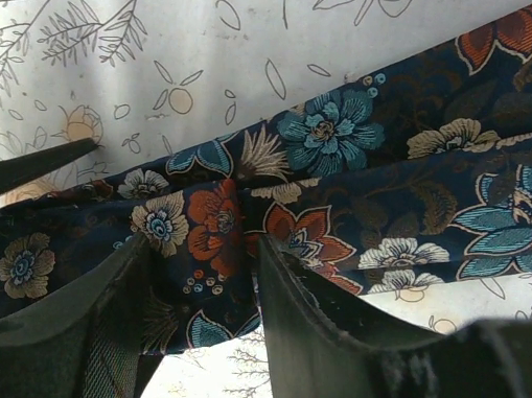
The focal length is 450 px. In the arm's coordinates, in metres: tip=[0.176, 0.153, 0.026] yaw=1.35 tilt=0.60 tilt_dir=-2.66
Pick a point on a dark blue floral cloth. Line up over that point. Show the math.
Dark blue floral cloth: at (450, 171)
Spot straight below the gripper: (204, 242)
Gap right in the picture ≈ 0.068 m
Gap up in the picture ≈ 0.033 m
Picture right, in the arm's axes = (cos(yaw), sin(yaw)) = (cos(1.35), sin(1.35)) = (0.219, 0.976)
Picture up, in the arm's axes = (-sin(yaw), cos(yaw)) = (-0.976, 0.219)
Move = gap right × picture right + gap up × picture up = 0.068 × (0.219, 0.976) + 0.033 × (-0.976, 0.219) = (-0.017, 0.074) m
Goal = tip + move = (0.176, 0.153) + (-0.017, 0.074) = (0.159, 0.227) m
Length of the move = √((-0.017)² + 0.074²) = 0.076 m
Lined up before moving (within 0.02 m)? 0.076 ≥ 0.02, so no
